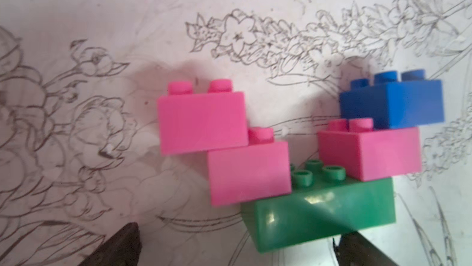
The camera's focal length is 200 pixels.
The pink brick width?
2.6 cm
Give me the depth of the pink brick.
8.6 cm
